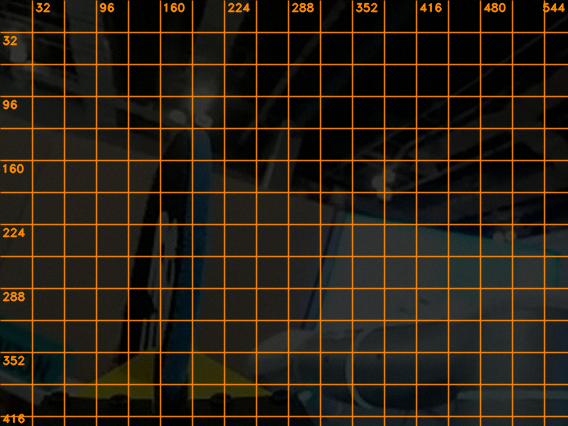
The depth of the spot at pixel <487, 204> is 7.66 meters.
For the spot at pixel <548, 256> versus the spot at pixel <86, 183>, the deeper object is the spot at pixel <86, 183>.
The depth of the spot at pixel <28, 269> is 1.88 meters.
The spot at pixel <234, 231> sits 2.12 meters from the camera.
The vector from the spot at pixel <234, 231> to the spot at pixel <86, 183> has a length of 0.80 meters.
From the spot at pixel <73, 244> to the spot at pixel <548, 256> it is 2.18 meters.
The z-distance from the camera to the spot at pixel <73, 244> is 1.98 meters.
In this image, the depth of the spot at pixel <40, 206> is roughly 1.99 meters.
